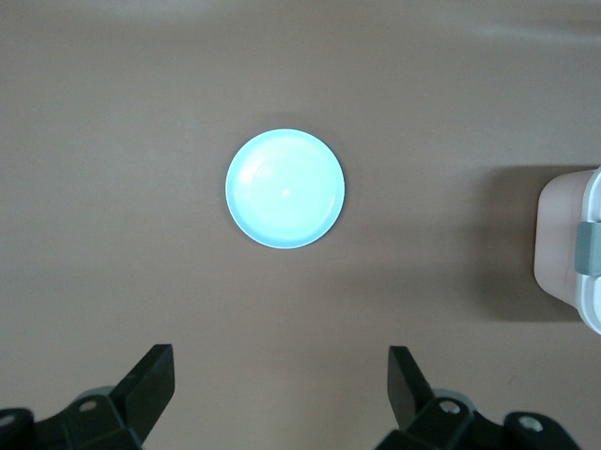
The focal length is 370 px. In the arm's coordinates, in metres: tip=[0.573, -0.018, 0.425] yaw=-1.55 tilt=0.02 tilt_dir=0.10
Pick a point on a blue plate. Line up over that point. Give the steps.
Blue plate: at (285, 182)
Going straight down, the gripper lands at: (298, 249)
Offset right in the image ≈ -0.019 m
Offset up in the image ≈ 0.109 m
Image right, in the arm's axes = (cos(yaw), sin(yaw)) = (cos(-1.55), sin(-1.55)) = (0.021, -1.000)
Image up, in the arm's axes = (-sin(yaw), cos(yaw)) = (1.000, 0.021)
Move = offset right × image right + offset up × image up = -0.019 × (0.021, -1.000) + 0.109 × (1.000, 0.021) = (0.109, 0.021) m
Target = tip + move = (0.573, -0.018) + (0.109, 0.021) = (0.682, 0.003) m
Distance to move = √(0.109² + 0.021²) = 0.111 m
Lined up before moving (within 0.02 m)? 0.111 ≥ 0.02, so no
